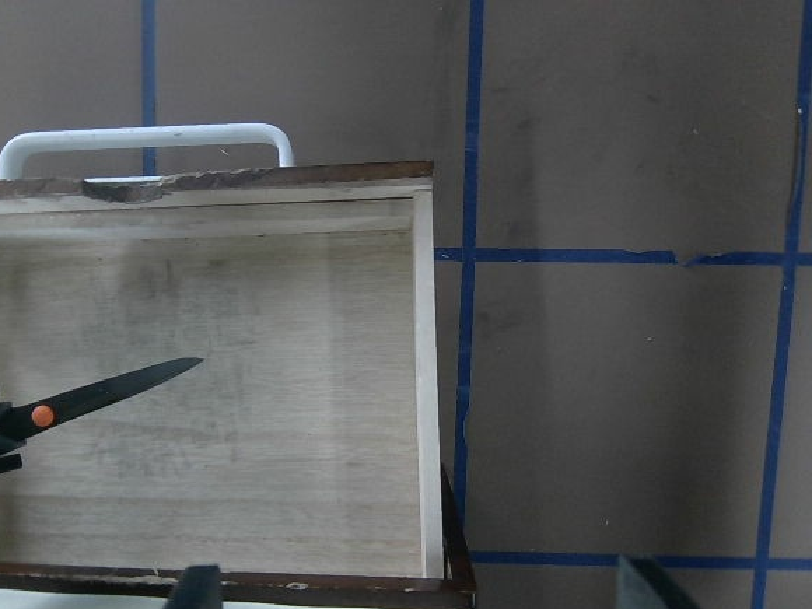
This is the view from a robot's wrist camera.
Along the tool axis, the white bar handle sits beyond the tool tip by 8.3 inches.
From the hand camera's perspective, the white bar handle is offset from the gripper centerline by 5.6 inches up.
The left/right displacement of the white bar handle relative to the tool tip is 8.0 inches to the left.
